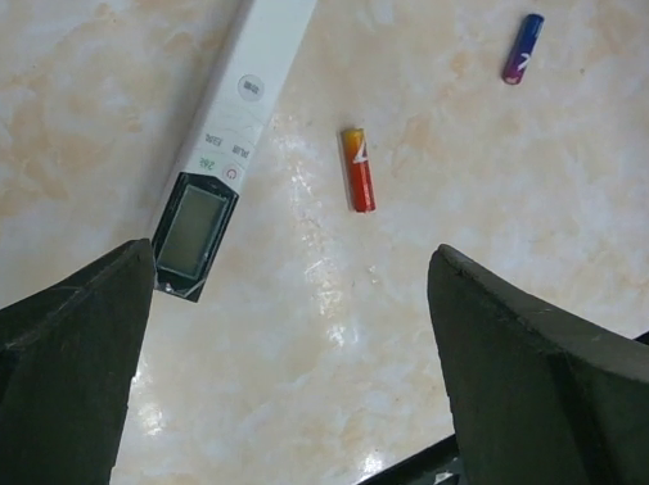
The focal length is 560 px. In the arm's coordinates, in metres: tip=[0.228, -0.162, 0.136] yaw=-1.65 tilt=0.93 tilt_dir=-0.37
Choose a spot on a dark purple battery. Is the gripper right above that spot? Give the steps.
Dark purple battery: pixel (531, 23)
Spot straight below the gripper: (204, 234)
Error right in the picture ~ 0.197 m
Error up in the picture ~ 0.117 m
Picture right, in the arm's axes = (cos(yaw), sin(yaw)) = (cos(-1.65), sin(-1.65)) = (-0.079, -0.997)
Picture up, in the arm's axes = (-sin(yaw), cos(yaw)) = (0.997, -0.079)
Move = error right * picture right + error up * picture up = 0.197 * (-0.079, -0.997) + 0.117 * (0.997, -0.079) = (0.101, -0.206) m
Target = tip + move = (0.228, -0.162) + (0.101, -0.206) = (0.329, -0.368) m
Distance to move = sqrt(0.101**2 + (-0.206)**2) = 0.229 m
Lined up (within 0.02 m)? 0.229 >= 0.02, so no
